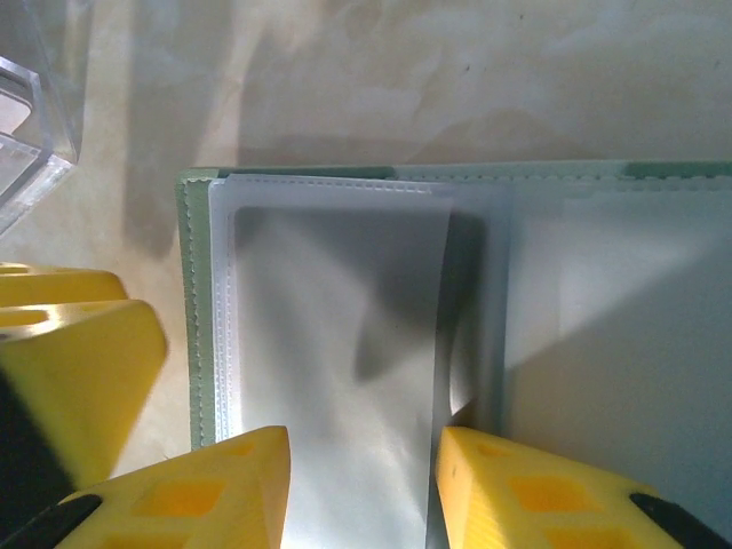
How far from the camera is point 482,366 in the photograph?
8.7 cm

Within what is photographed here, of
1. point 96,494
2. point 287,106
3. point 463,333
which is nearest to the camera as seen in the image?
point 96,494

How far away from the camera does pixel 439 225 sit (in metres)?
0.087

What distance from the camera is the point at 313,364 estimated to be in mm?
102

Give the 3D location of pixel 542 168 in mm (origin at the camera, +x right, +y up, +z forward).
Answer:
(32, 20, 81)

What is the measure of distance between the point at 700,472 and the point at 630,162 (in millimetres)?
54

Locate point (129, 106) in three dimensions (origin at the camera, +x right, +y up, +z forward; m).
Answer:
(-0.073, 0.053, 0.137)

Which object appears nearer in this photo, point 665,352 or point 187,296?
point 665,352

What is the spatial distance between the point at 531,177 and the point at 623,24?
0.028m

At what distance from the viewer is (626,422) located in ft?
0.264

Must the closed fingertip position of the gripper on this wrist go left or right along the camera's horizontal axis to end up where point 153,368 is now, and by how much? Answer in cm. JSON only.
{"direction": "left", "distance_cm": 5.0}

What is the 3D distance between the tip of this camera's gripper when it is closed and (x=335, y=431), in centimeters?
1.2

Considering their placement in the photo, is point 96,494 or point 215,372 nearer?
point 96,494

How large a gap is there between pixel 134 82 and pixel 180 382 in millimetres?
93

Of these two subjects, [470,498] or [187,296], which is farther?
[187,296]

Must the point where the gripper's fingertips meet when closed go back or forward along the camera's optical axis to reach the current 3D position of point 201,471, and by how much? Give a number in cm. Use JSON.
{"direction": "back", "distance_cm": 2.2}

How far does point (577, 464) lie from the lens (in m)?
0.072

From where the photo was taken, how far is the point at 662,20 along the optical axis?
0.072 m

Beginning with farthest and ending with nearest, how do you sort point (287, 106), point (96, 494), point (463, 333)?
point (287, 106)
point (463, 333)
point (96, 494)

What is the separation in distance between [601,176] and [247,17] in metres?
0.091

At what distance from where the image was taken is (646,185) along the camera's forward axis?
0.073 meters

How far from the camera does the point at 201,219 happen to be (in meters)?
0.117

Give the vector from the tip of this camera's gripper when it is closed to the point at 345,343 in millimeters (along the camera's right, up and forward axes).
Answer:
(-5, 21, 4)

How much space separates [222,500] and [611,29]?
9.7 cm

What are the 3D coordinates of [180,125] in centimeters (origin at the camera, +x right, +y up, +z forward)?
(-5.3, 4.4, 12.7)

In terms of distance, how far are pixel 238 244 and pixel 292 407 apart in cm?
4.1

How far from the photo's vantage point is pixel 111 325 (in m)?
0.093
